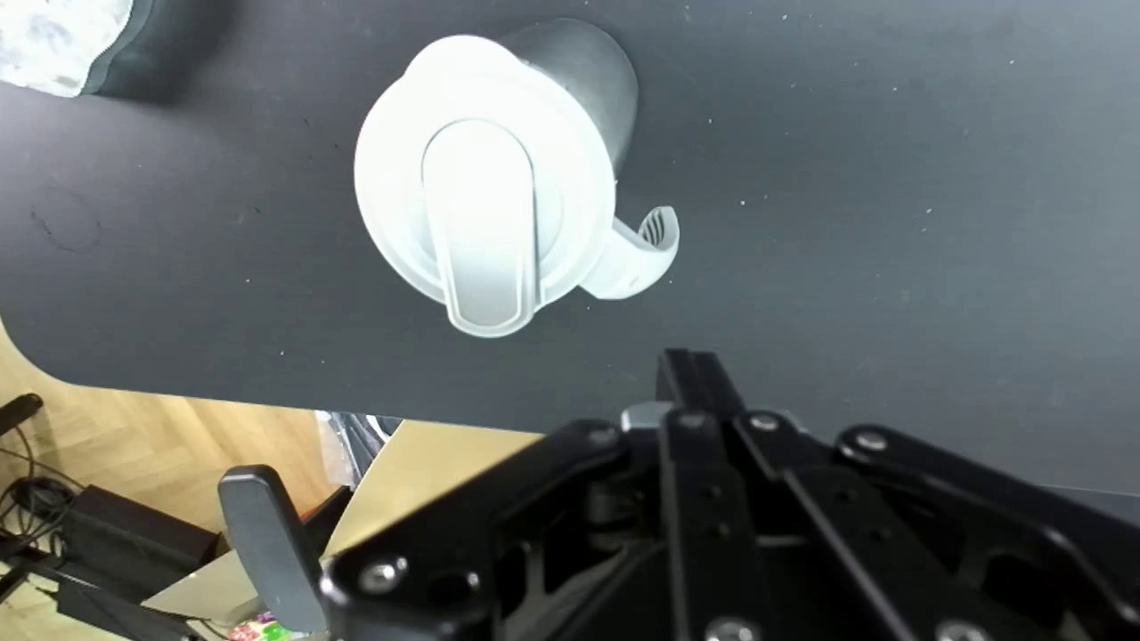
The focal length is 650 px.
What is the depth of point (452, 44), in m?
0.20
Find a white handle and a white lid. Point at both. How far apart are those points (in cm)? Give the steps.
White handle: at (639, 255), depth ≈ 24.5 cm
White lid: at (484, 172), depth ≈ 20.7 cm
Gap in the image plane ≈ 5.7 cm
Depth gap = 24.5 - 20.7 = 3.8 cm
Total distance = √(gap in the image plane² + depth gap²) = √(5.7² + 3.8²) = 6.9 cm
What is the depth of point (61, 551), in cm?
171.5
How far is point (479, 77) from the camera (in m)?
0.20
